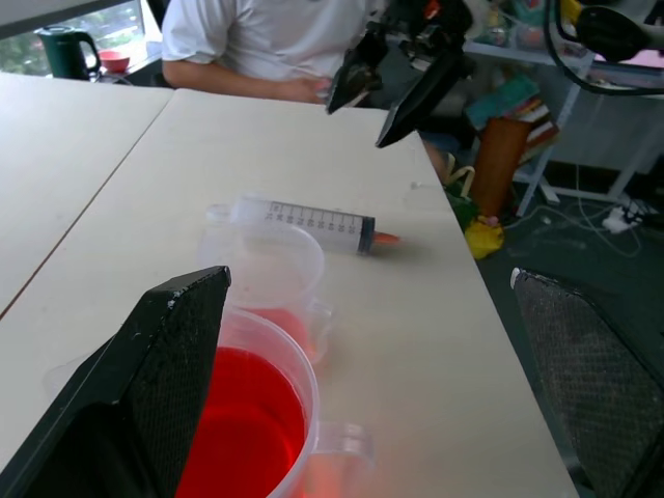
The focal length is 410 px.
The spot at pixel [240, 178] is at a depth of 49 cm.
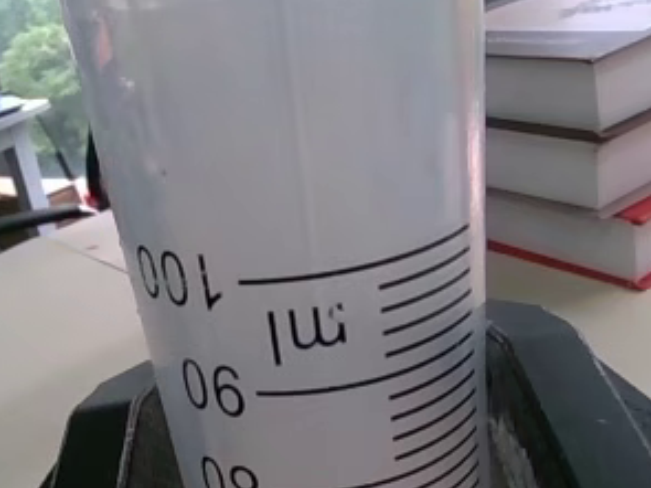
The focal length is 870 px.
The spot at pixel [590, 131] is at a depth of 39 cm.
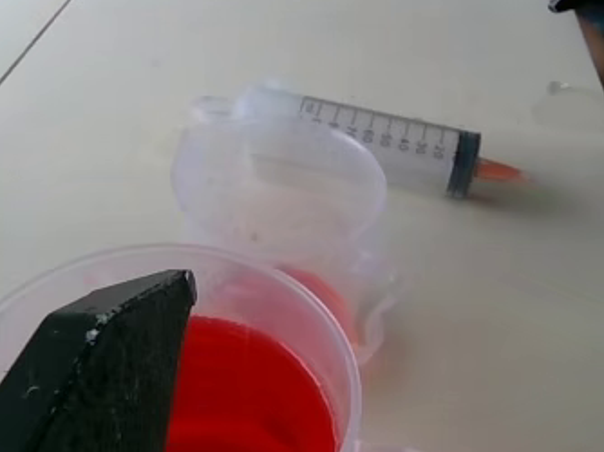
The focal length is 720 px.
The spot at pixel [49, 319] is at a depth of 8 cm.
